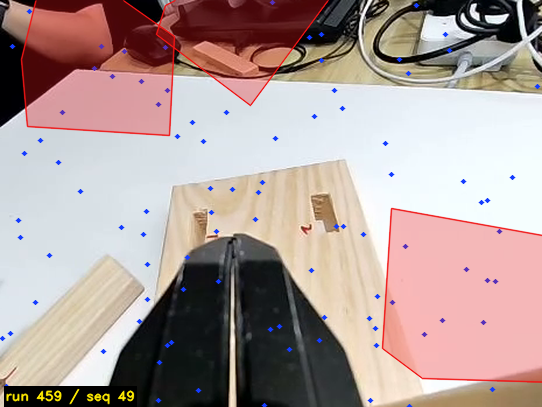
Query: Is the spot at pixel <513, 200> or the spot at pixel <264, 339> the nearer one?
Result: spot at pixel <264, 339>
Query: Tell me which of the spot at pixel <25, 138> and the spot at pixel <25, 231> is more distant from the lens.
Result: spot at pixel <25, 138>
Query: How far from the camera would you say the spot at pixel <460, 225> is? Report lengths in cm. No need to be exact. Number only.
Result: 22
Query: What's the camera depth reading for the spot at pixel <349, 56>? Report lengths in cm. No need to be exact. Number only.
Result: 38
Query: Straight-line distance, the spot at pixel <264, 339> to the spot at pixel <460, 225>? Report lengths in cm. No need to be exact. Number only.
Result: 19
